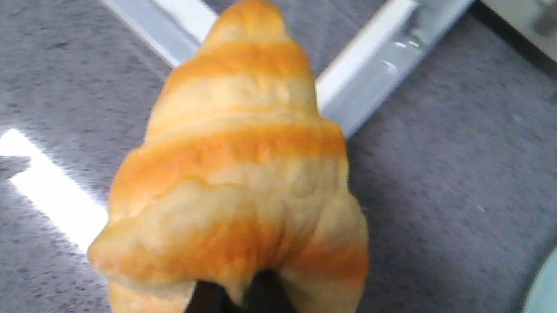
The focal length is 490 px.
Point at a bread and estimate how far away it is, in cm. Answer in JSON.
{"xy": [232, 191], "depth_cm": 11.4}
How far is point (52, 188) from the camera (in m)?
0.304
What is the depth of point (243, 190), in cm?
11.4
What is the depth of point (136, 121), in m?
0.312
